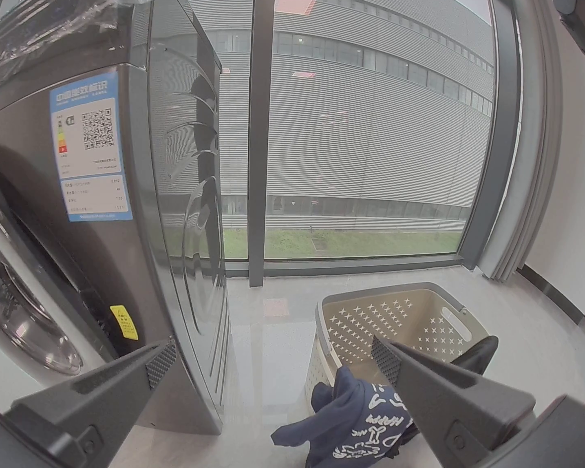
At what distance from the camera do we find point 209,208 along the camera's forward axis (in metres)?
0.373

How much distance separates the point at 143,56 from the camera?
103mm

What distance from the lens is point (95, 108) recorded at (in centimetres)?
9.5

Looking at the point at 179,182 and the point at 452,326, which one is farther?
the point at 452,326

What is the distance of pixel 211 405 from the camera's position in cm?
32.8

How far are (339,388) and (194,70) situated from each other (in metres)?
0.501

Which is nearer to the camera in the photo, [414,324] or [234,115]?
[414,324]

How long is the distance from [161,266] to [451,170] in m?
1.486

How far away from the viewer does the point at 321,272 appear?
111.0 centimetres

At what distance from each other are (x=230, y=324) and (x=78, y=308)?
634mm

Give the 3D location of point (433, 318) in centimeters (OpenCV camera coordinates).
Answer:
(39.9, 23.5, 51.7)

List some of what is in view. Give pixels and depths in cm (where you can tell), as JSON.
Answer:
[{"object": "navy garment", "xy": [354, 433]}, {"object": "basket", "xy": [400, 319], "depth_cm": 56.4}]

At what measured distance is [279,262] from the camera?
1107 millimetres

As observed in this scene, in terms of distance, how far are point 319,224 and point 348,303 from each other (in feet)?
2.089

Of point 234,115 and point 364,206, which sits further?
point 364,206

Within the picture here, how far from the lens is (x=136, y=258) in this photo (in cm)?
14.9

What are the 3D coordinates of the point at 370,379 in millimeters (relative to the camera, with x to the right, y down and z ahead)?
(259, 462, 582)

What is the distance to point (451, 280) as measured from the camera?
3.787 ft
